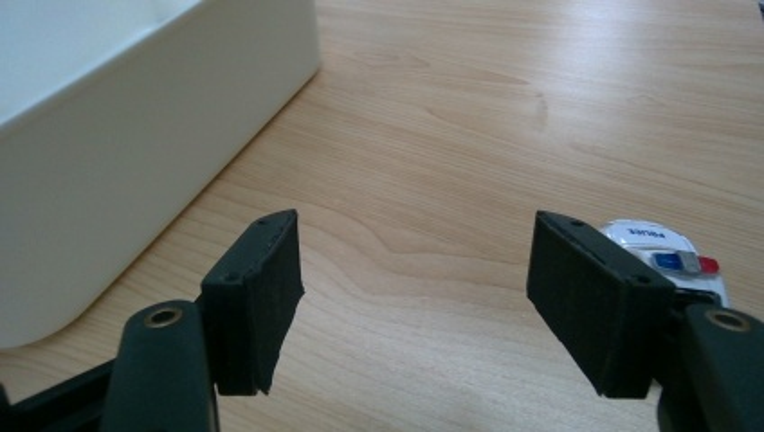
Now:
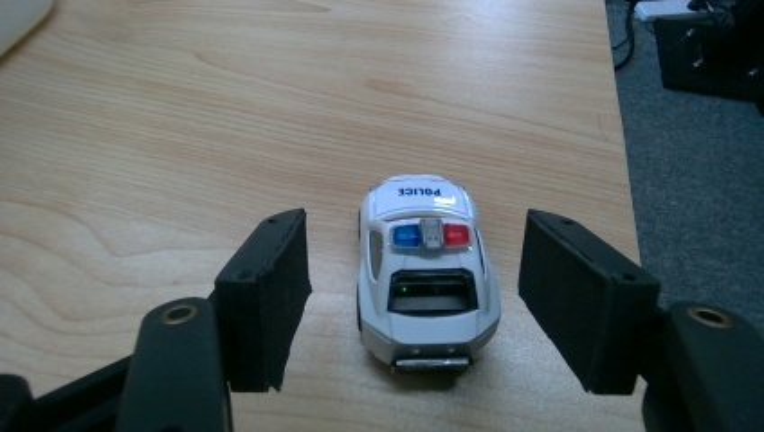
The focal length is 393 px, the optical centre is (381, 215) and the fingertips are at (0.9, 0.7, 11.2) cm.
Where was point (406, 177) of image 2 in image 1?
[628, 221]
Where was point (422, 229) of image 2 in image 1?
[681, 258]
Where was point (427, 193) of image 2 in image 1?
[654, 235]
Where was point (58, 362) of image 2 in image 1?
[365, 320]
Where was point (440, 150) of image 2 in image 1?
[641, 204]
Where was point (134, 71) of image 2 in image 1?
[382, 118]
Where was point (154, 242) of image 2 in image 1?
[420, 245]
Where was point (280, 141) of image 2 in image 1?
[506, 182]
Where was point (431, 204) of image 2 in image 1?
[660, 242]
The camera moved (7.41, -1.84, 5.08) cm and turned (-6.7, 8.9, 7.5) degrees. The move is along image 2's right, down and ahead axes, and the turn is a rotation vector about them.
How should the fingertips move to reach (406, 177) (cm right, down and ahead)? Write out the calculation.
Same point in image 1: (628, 221)
Lens distortion: small
With the camera's turn undone = (628, 221) rotated by (6.7, -8.9, -7.5) degrees = (548, 150)
Parallax in x = 548 - 406 = 142 px
Pixels from centre = 548 - 381 = 167 px
Depth = (focal length × move right - pixels from centre × move ahead) / parallax = (393 × 7.41 - 167 × 5.08) / 142 = (2912.13 - 848.36) / 142 = 2063.77 / 142 = 14.5 cm
Right of the camera = (x - centre x) × depth / focal length = (406 - 381) × 14.5 / 393 = 0.9 cm
Down from the camera = (y - centre y) × depth / focal length = (177 - 215) × 14.5 / 393 = -1.4 cm
From the fingertips = (right, down, depth) - fingertips = (0.9, -1.4, 14.5) - (0.9, 0.7, 11.2) = (0.0, -2.1, 3.3) cm
Between the fingers? no
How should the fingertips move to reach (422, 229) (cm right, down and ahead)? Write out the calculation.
Same point in image 1: (681, 258)
Lens distortion: small
With the camera's turn undone = (681, 258) rotated by (6.7, -8.9, -7.5) degrees = (594, 178)
Parallax in x = 594 - 422 = 172 px
Pixels from centre = 594 - 381 = 213 px
Depth = (focal length × move right - pixels from centre × move ahead) / parallax = (393 × 7.41 - 213 × 5.08) / 172 = (2912.13 - 1082.04) / 172 = 1830.09 / 172 = 10.6 cm
Right of the camera = (x - centre x) × depth / focal length = (422 - 381) × 10.6 / 393 = 1.1 cm
Down from the camera = (y - centre y) × depth / focal length = (229 - 215) × 10.6 / 393 = 0.4 cm
From the fingertips = (right, down, depth) - fingertips = (1.1, 0.4, 10.6) - (0.9, 0.7, 11.2) = (0.2, -0.3, -0.6) cm
Between the fingers? yes
